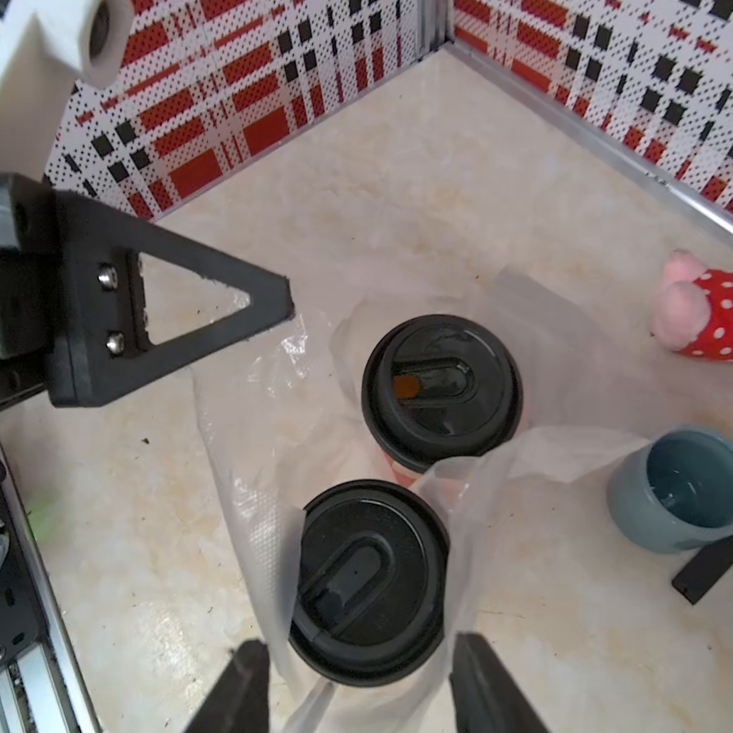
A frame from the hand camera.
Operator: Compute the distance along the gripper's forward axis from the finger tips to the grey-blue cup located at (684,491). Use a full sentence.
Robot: Along the tool axis, the grey-blue cup located at (684,491) sits beyond the tool tip by 25.2 cm.
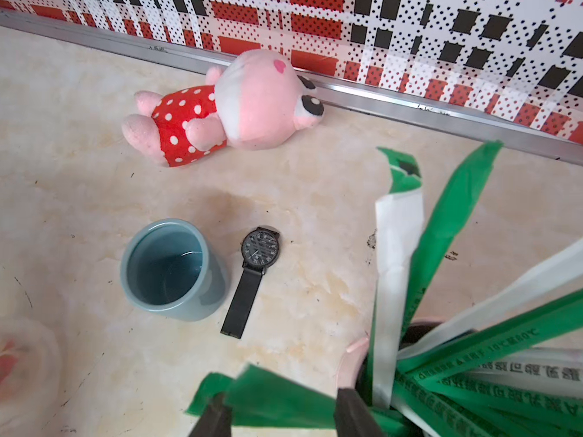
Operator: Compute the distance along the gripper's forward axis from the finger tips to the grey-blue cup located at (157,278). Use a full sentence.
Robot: Along the tool axis, the grey-blue cup located at (157,278) sits beyond the tool tip by 18.3 cm.
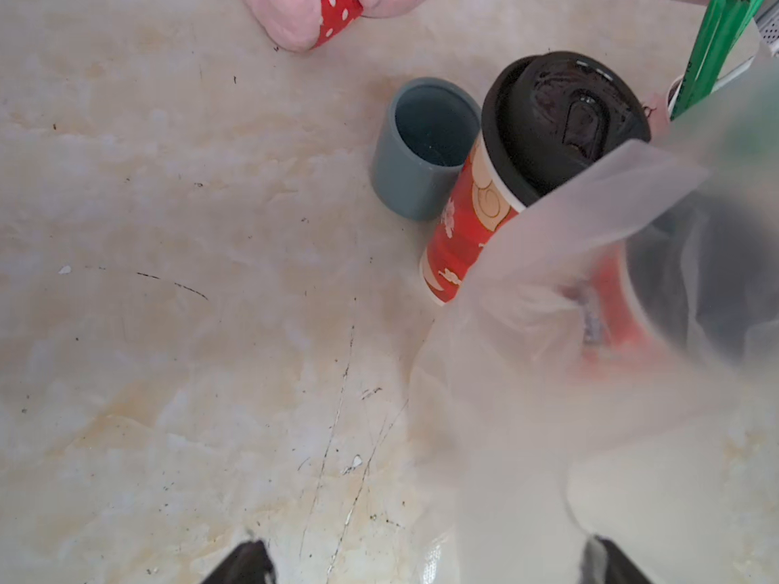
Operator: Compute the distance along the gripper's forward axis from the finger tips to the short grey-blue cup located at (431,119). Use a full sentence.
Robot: Along the tool axis, the short grey-blue cup located at (431,119) sits beyond the tool tip by 31.7 cm.
